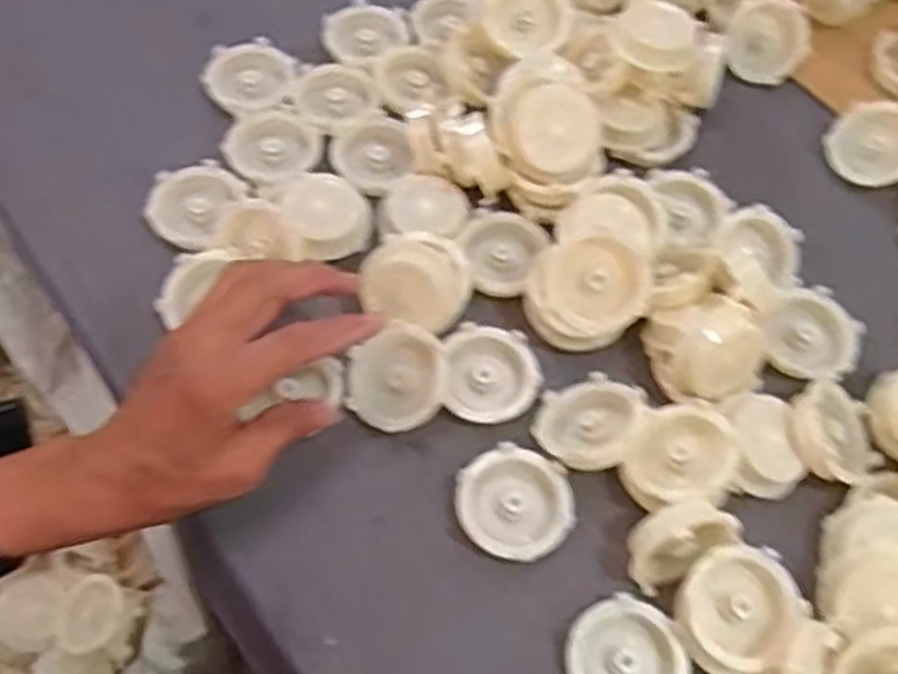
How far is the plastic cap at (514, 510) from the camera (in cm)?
46.1
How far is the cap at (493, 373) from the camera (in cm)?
49.5
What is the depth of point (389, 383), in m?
0.469
